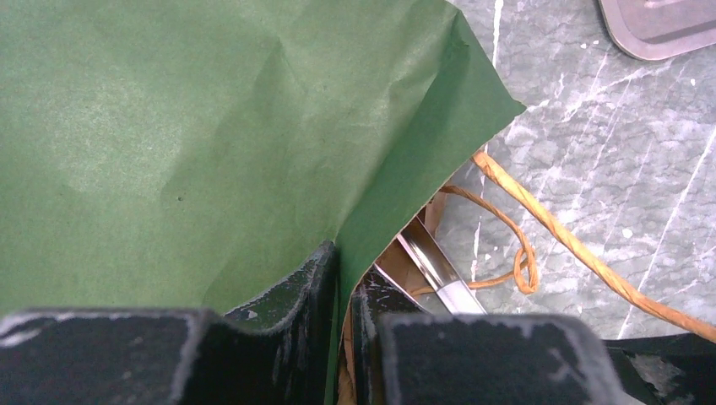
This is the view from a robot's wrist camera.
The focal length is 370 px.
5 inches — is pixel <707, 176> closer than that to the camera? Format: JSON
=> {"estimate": false}
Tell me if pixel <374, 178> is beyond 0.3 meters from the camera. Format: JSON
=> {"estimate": false}
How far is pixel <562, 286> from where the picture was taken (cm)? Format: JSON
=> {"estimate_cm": 26.5}
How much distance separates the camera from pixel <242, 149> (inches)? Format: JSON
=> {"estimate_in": 8.9}
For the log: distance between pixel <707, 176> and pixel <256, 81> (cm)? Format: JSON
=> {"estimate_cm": 34.3}
